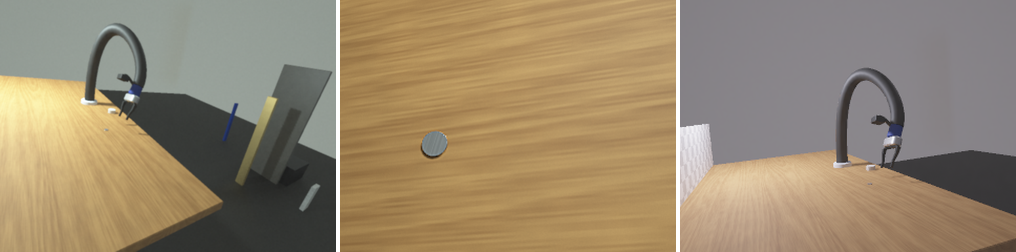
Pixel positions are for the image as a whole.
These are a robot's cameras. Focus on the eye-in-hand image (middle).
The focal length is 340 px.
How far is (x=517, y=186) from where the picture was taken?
0.212 m

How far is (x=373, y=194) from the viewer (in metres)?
0.219

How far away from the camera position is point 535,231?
20.1cm

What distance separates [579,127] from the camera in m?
0.223

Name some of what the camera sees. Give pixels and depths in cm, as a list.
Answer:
- coin (435, 144): 22.6 cm

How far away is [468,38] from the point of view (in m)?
0.257

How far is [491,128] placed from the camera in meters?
0.228

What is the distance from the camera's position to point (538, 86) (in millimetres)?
236
